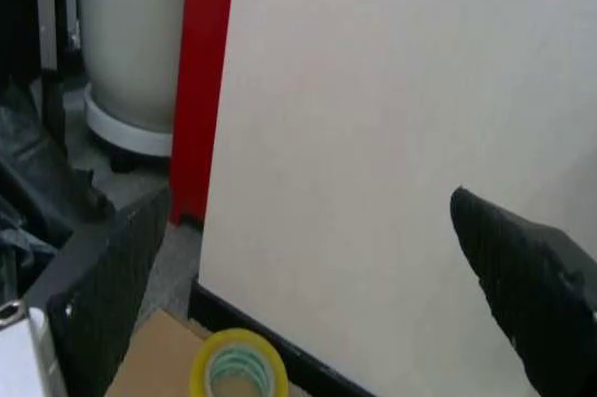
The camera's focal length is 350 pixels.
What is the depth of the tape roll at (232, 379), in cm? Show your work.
Physical size ≈ 12.1 cm
Opposite edges: (190, 379), (287, 379)
Size in pixels = 287 - 190 = 97 px
Distance = focal length * physical size / size in pixels = 350 * 12.1 / 97 = 43.7 cm
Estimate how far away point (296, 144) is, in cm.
46.9
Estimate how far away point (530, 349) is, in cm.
9.2
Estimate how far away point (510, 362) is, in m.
0.432
